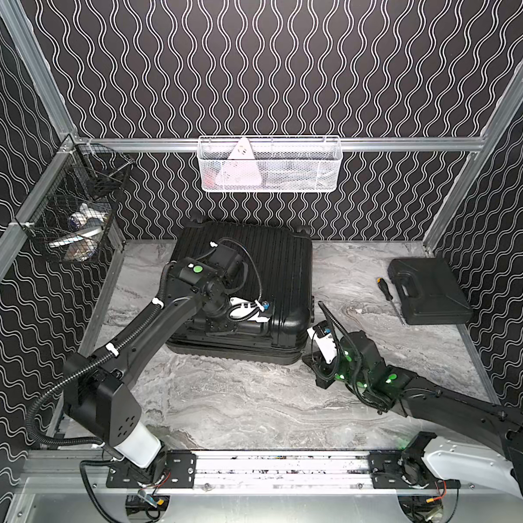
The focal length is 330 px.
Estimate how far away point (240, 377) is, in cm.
90.0
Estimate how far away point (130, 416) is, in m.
0.470
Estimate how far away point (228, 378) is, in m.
0.899
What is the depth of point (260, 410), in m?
0.849
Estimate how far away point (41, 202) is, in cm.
76.8
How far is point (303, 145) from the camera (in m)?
0.933
